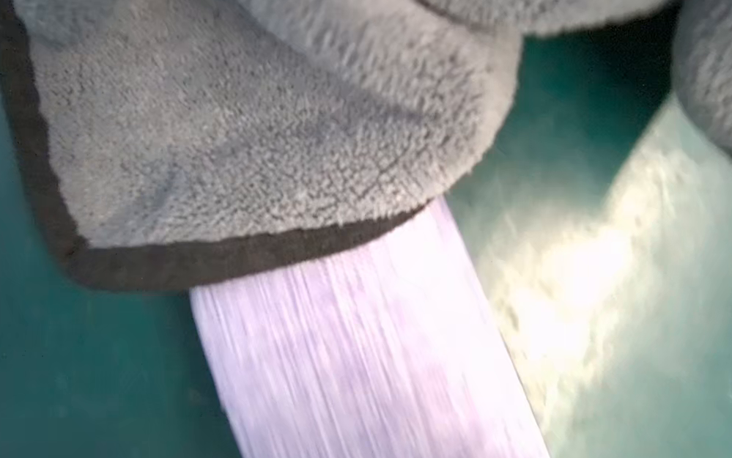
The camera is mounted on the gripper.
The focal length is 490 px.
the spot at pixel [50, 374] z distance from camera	129 millimetres
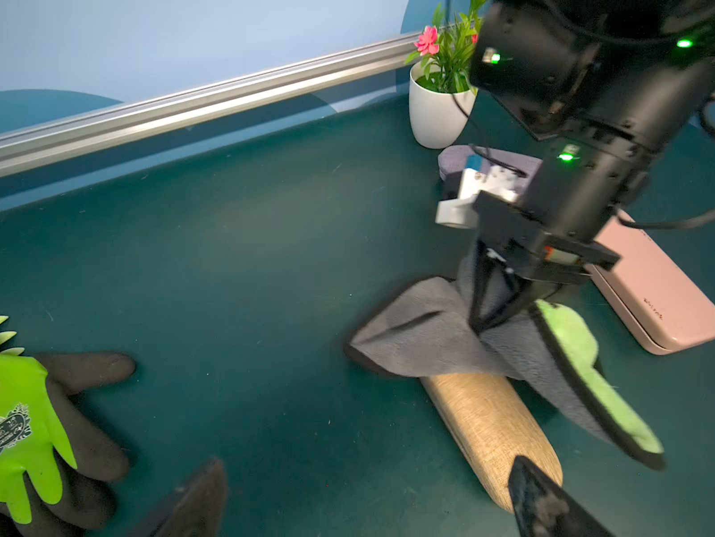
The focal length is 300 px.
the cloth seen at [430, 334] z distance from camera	249 millimetres
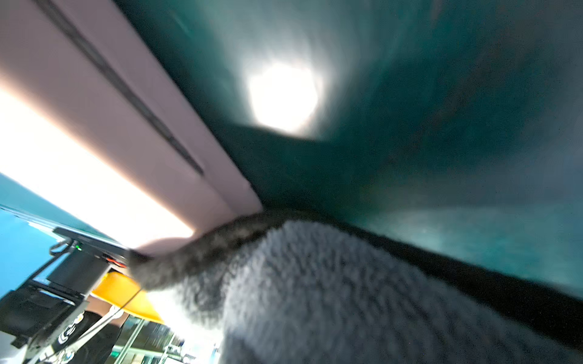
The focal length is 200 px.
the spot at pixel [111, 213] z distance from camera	63 millimetres
